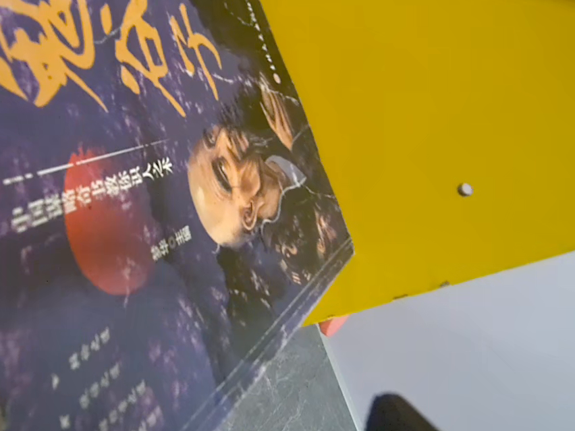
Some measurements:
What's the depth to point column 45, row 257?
8.3 centimeters from the camera.

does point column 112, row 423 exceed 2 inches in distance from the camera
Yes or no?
yes

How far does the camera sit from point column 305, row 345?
Somewhere near 58.2 centimeters.

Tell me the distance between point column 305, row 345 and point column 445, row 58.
I'd say 41.4 centimeters.

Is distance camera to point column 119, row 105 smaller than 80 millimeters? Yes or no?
no

